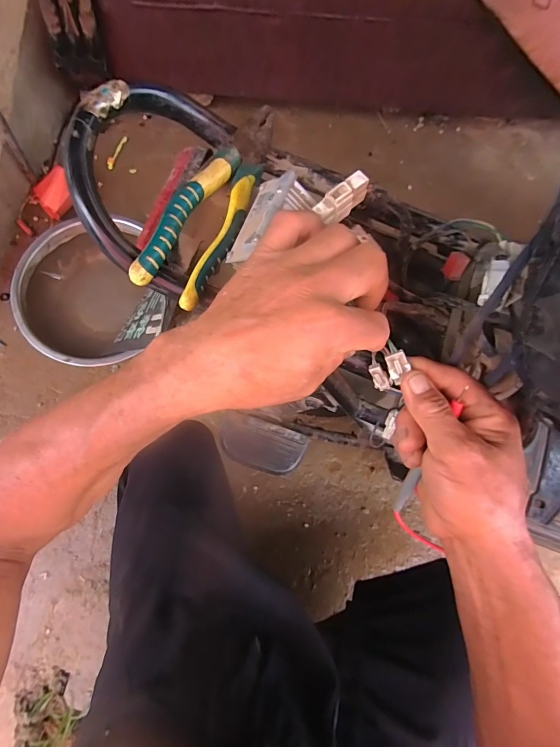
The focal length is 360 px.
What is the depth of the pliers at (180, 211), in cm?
28.5
